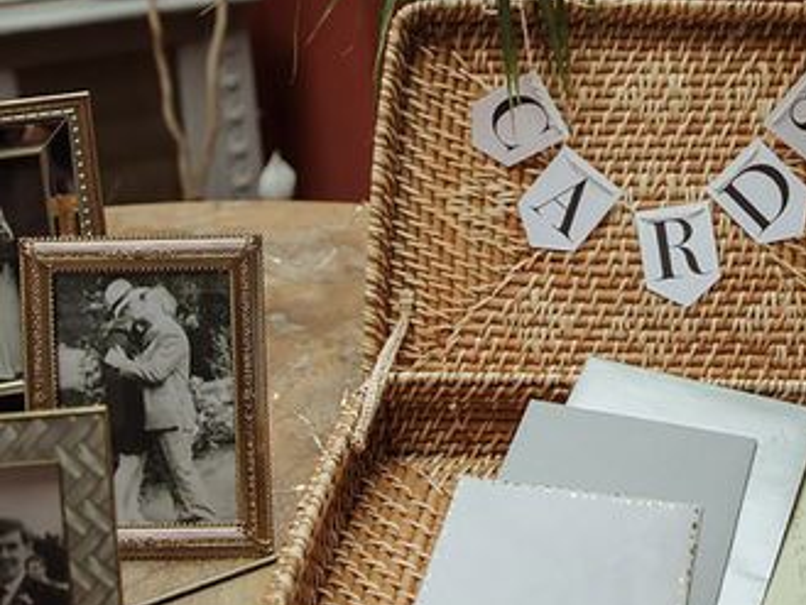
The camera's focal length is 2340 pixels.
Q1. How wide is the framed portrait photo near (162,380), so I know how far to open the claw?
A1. 0.13 m

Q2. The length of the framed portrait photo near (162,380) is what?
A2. 0.19 m

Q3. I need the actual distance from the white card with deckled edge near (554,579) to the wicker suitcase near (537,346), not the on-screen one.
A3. 0.23 m

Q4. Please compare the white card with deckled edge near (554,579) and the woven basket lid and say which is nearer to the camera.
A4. the white card with deckled edge

